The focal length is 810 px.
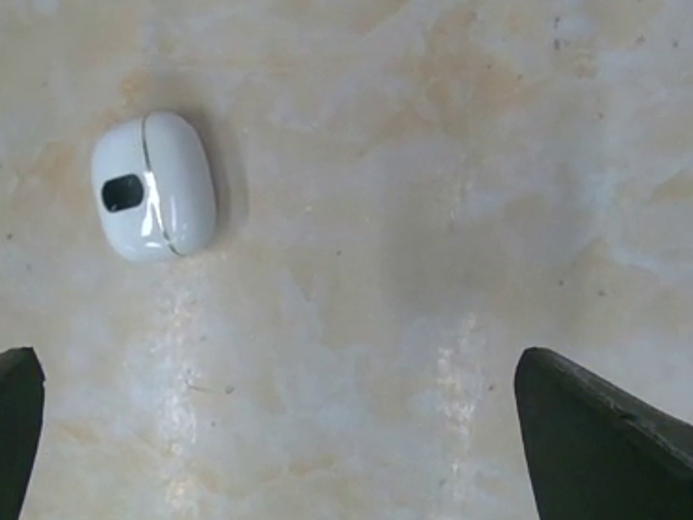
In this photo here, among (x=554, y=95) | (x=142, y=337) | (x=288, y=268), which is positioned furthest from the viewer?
(x=142, y=337)

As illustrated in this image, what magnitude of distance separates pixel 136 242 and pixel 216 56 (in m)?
0.075

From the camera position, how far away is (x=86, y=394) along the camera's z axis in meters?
0.330

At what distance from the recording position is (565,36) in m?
0.261

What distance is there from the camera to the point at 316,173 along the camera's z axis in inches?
11.43

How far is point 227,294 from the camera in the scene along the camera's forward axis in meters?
0.306

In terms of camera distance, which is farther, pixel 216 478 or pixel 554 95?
pixel 216 478

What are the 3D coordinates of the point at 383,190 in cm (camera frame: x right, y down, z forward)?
(1.3, -2.4, 28.4)

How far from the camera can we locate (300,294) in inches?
11.69

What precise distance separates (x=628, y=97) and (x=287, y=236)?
12.5 centimetres

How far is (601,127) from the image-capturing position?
0.260 metres

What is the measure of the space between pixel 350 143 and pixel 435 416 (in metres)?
0.101

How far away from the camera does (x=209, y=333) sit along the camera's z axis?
31.0 centimetres

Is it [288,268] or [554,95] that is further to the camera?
[288,268]

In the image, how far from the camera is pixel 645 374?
264 millimetres

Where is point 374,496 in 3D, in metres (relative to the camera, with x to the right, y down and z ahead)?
(0.010, 0.087, 0.296)

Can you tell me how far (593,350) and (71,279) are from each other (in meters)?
0.205

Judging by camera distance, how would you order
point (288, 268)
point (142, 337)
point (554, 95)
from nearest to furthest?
point (554, 95)
point (288, 268)
point (142, 337)

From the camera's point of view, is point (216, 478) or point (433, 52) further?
point (216, 478)

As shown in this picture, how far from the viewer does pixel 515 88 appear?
0.877 feet

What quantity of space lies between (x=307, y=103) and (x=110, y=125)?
0.274 ft

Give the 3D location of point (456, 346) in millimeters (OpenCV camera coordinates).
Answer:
(38, 30, 282)

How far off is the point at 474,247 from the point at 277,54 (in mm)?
99
